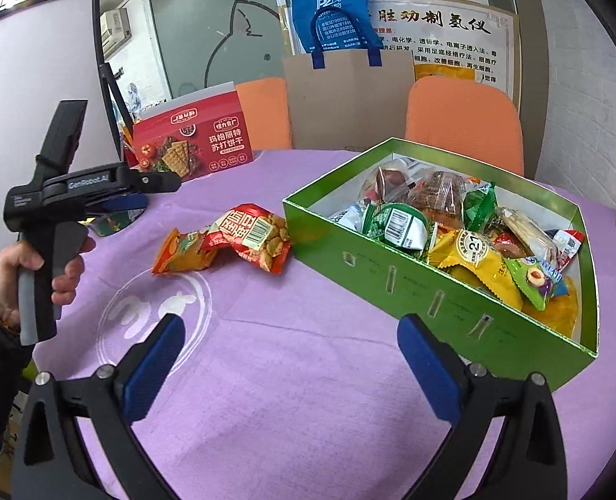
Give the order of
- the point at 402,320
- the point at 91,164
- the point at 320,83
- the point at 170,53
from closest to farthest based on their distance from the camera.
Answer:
the point at 402,320 → the point at 91,164 → the point at 320,83 → the point at 170,53

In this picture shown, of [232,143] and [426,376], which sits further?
[232,143]

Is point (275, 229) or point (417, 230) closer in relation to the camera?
point (417, 230)

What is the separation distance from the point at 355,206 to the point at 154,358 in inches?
7.83

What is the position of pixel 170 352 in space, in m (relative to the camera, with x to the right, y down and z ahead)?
(-0.054, 0.042, 0.086)

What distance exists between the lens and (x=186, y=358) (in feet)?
0.593

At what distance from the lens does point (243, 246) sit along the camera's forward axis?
0.225 metres

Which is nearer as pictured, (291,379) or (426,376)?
(426,376)

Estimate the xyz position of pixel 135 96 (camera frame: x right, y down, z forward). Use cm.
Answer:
(-120.1, -108.9, 126.9)

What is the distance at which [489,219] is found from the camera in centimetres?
19.7

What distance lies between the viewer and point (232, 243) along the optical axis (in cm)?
22.6

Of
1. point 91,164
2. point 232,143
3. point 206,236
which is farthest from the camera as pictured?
point 91,164

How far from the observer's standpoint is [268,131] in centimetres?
84.5

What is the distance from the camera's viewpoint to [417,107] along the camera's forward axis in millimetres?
555

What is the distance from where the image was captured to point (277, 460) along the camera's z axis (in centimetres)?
12.0

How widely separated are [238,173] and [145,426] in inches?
16.46

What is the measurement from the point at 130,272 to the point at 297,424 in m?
0.269

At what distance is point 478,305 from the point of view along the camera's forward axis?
0.407ft

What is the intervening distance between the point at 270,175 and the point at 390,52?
56.7 cm

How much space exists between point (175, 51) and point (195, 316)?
152.6 centimetres

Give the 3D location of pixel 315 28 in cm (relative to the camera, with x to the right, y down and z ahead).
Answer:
(4.0, -72.3, 61.0)

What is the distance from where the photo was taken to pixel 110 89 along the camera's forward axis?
1.508ft

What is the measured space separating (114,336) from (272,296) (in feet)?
0.574
